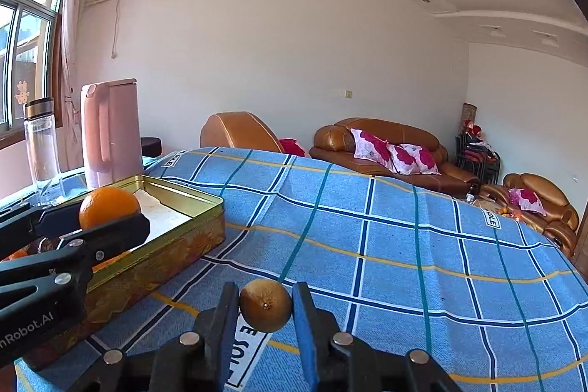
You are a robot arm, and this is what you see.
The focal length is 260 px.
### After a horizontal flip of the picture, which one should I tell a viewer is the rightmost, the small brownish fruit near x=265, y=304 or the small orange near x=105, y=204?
the small orange

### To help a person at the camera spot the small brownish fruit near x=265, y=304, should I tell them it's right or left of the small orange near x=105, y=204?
right

